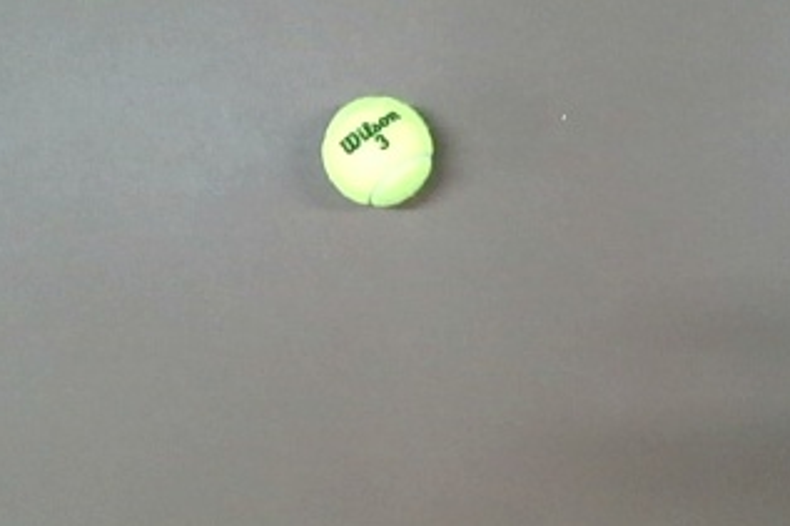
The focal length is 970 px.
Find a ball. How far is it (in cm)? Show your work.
Pixel: (377, 148)
Edge pixels: (322, 152), (432, 152)
Apparent size = 432 - 322 = 110 px
Physical size ≈ 6.7 cm
Distance = focal length · physical size / apparent size = 970 · 6.7 / 110 = 59.1 cm
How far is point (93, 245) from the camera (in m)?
0.65
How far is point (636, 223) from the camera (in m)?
0.64
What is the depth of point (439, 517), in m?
0.67
